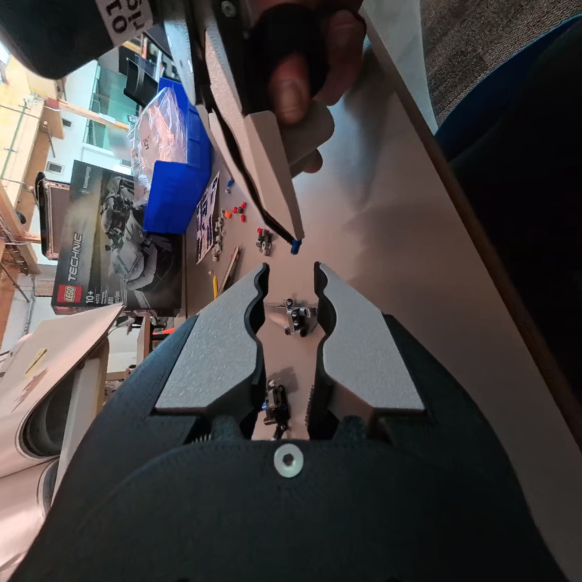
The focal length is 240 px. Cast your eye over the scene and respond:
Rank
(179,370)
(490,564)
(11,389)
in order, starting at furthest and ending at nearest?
(11,389) > (179,370) > (490,564)

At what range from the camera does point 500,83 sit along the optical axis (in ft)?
1.429

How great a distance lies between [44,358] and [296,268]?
44.3cm

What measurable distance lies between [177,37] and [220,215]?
309 millimetres

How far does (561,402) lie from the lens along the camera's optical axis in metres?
0.092

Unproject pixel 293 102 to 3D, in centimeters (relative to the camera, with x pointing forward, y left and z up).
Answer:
(12.0, -0.1, 9.2)

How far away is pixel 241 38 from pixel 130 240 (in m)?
0.670

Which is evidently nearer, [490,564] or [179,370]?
[490,564]

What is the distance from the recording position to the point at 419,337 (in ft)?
0.434

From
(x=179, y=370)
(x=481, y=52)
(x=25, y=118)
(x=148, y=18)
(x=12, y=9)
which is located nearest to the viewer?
(x=179, y=370)

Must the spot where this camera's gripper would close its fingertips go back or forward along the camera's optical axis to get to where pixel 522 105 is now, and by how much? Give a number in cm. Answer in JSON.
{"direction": "forward", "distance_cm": 3.7}

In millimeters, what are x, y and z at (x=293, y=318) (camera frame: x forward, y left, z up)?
(208, -2, -24)

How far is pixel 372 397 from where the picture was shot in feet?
0.213

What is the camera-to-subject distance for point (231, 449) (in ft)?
0.167

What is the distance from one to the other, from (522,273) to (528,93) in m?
0.171

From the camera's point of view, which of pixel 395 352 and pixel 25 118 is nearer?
pixel 395 352

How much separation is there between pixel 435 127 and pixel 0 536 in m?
1.224

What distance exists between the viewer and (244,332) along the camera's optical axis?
0.086m

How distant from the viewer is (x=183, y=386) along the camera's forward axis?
68 mm

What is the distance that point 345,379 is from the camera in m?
0.069

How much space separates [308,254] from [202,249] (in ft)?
1.204

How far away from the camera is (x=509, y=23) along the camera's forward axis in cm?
72.3

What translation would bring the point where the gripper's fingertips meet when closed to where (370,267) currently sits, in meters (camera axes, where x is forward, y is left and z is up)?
(0.011, -0.053, 0.000)

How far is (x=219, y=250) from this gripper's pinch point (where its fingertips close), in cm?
29.7

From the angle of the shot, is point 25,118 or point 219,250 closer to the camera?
point 219,250

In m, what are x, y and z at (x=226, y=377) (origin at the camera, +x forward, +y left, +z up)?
(0.070, 0.018, -0.025)

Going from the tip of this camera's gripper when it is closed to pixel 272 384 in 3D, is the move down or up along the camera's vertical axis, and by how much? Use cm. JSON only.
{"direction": "down", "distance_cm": 9.7}
